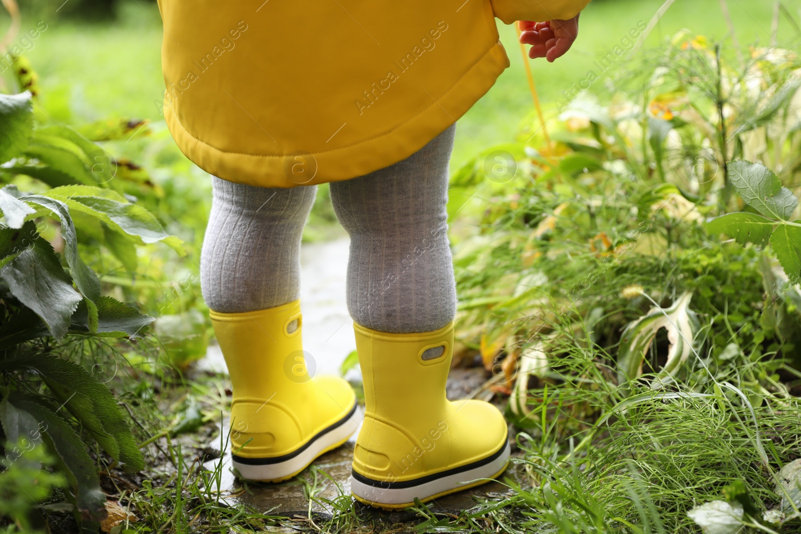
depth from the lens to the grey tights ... 0.780m
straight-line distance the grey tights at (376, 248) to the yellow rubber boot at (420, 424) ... 0.176m
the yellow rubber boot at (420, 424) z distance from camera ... 0.826m
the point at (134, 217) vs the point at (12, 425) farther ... The point at (134, 217)
